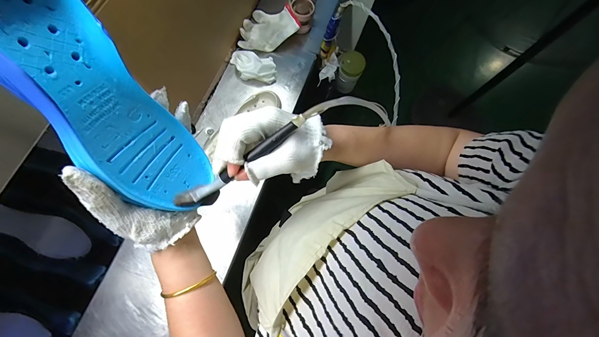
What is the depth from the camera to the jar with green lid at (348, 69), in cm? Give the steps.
Edges: (353, 50), (347, 93)
Physical span across the view ≈ 14.2 cm
Apparent span = √((353 - 347)² + (93 - 50)²) = 43 px
Focal length ≈ 280 px
Depth = focal length · physical span / apparent span = 280 · 14.2 / 43 = 92.5 cm
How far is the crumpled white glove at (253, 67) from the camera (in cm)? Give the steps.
Edges: (230, 63), (276, 70)
Physical span across the view ≈ 12.7 cm
Apparent span = √((276 - 230)² + (70 - 63)²) = 47 px
Depth = focal length · physical span / apparent span = 280 · 12.7 / 47 = 75.7 cm
